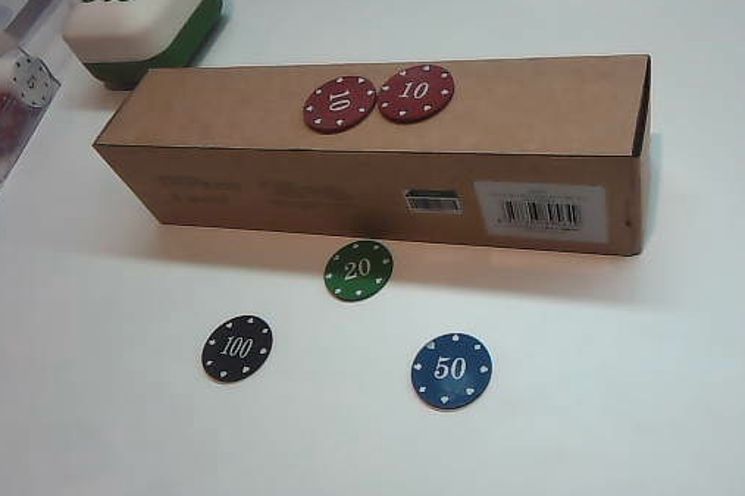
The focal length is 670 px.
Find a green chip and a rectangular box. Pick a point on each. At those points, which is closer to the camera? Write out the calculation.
Green chip: pixel (359, 267), depth ≈ 36.0 cm
Rectangular box: pixel (387, 156), depth ≈ 31.2 cm
Comparison: 31.2 < 36.0
Closer to the camera: rectangular box
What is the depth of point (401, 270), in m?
0.354
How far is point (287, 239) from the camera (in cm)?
38.7
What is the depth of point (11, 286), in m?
0.424
